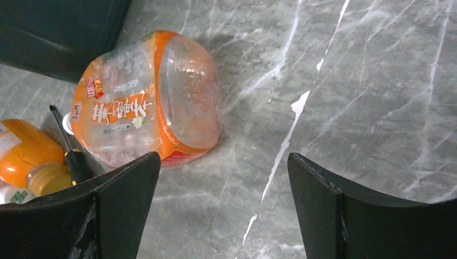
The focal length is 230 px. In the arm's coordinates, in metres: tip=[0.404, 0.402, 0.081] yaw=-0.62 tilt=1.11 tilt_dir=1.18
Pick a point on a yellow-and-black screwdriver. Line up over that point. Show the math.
Yellow-and-black screwdriver: at (75, 158)
Spot straight below the gripper: (256, 162)
Gap right in the picture ≈ -0.217 m
Gap up in the picture ≈ 0.007 m
Picture right, in the arm's axes = (cos(yaw), sin(yaw)) = (cos(-0.62), sin(-0.62)) = (0.814, -0.581)
Picture up, in the arm's axes = (-sin(yaw), cos(yaw)) = (0.581, 0.814)
Move = gap right × picture right + gap up × picture up = -0.217 × (0.814, -0.581) + 0.007 × (0.581, 0.814) = (-0.173, 0.132) m
Target = tip + move = (0.404, 0.402) + (-0.173, 0.132) = (0.231, 0.534) m
Length of the move = √((-0.173)² + 0.132²) = 0.218 m
Lined up before the move (within 0.02 m)? 0.218 ≥ 0.02, so no
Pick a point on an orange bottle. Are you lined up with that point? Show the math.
Orange bottle: at (34, 170)
Spot straight below the gripper: (256, 162)
Gap right in the picture ≈ -0.248 m
Gap up in the picture ≈ -0.006 m
Picture right, in the arm's axes = (cos(yaw), sin(yaw)) = (cos(-0.62), sin(-0.62)) = (0.814, -0.581)
Picture up, in the arm's axes = (-sin(yaw), cos(yaw)) = (0.581, 0.814)
Move = gap right × picture right + gap up × picture up = -0.248 × (0.814, -0.581) + (-0.006) × (0.581, 0.814) = (-0.205, 0.139) m
Target = tip + move = (0.404, 0.402) + (-0.205, 0.139) = (0.199, 0.541) m
Length of the move = √((-0.205)² + 0.139²) = 0.248 m
Lined up (within 0.02 m)? 0.248 ≥ 0.02, so no
